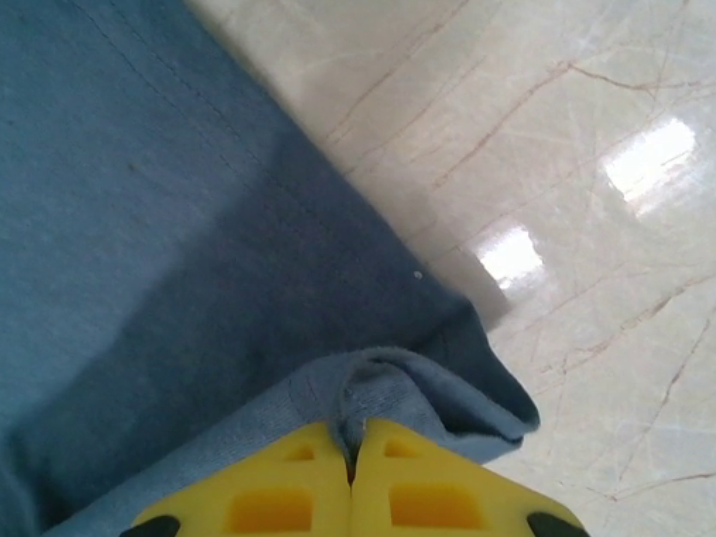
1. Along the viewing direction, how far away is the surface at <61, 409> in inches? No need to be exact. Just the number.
7
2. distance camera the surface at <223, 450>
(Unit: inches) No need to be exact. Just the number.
5
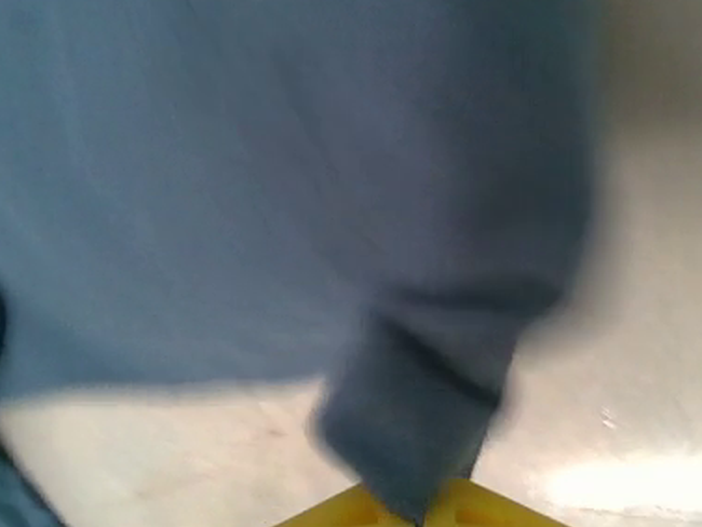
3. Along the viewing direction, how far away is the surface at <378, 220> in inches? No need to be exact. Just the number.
6
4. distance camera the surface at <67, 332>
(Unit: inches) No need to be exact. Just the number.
10
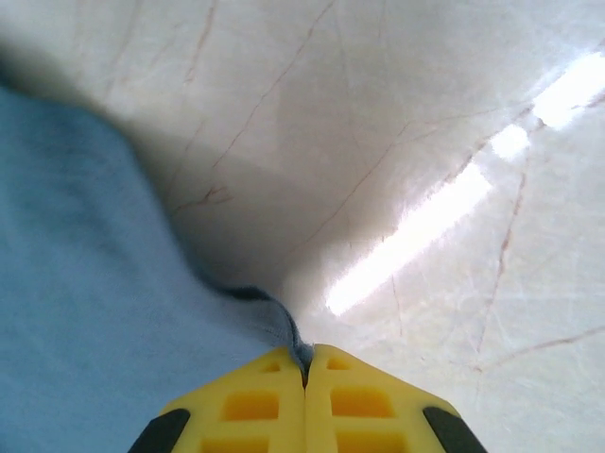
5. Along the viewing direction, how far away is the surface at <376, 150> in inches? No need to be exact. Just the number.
3
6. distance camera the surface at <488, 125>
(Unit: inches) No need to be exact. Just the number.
3
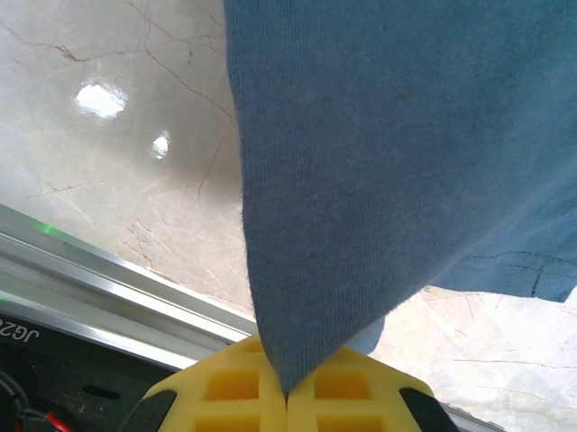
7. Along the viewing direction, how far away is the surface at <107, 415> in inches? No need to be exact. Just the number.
7
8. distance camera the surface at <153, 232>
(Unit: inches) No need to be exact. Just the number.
5
